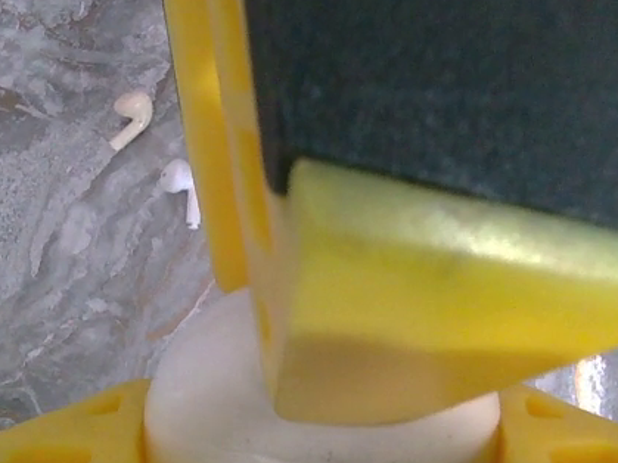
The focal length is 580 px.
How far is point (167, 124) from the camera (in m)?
0.279
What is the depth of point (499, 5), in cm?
3.3
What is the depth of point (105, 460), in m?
0.065
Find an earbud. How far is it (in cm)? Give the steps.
Location: (134, 105)
Edges: (129, 142), (135, 92)
Span in pixels = √((135 - 129)² + (142 - 92)²) = 50 px
True span ≈ 2.4 cm
Distance = focal length · true span / span in pixels = 580 · 2.4 / 50 = 27.8 cm
